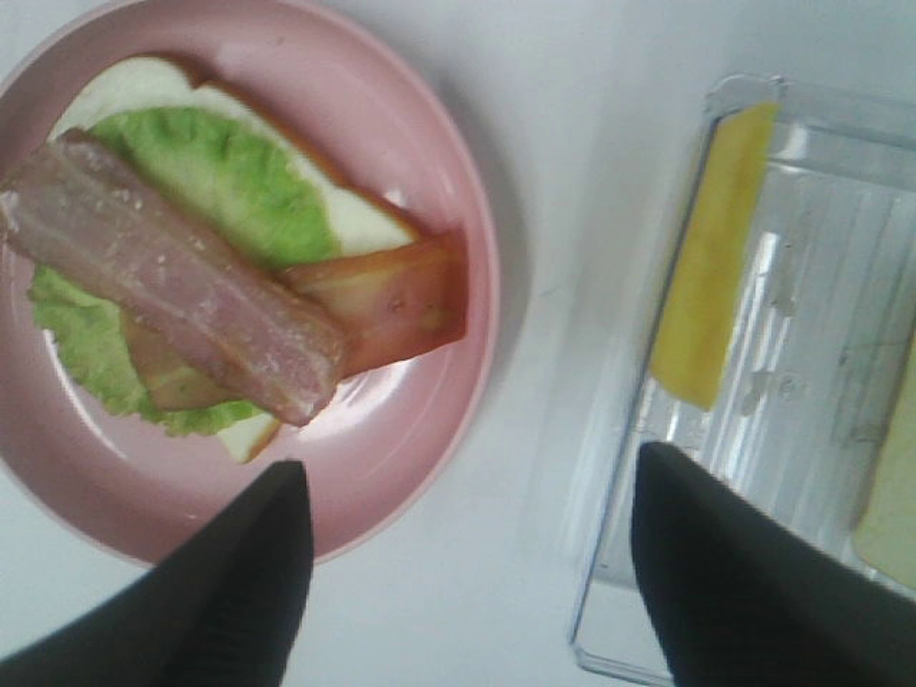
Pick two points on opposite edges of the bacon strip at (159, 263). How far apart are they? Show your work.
True size ≈ 13.4 cm
Opposite edges: (15, 169), (338, 380)
Size in pixels = √((338 − 15)² + (380 − 169)²) = 386 px
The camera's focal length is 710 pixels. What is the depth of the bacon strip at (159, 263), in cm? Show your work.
Distance from the camera = focal length × true size ÷ size in pixels = 710 × 13.4 ÷ 386 = 24.6 cm
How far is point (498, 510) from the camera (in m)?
0.289
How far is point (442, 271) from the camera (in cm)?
25.7
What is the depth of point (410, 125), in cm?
25.7
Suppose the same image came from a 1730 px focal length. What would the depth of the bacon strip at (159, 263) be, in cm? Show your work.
Distance from the camera = focal length × true size ÷ size in pixels = 1730 × 13.4 ÷ 386 = 60.1 cm
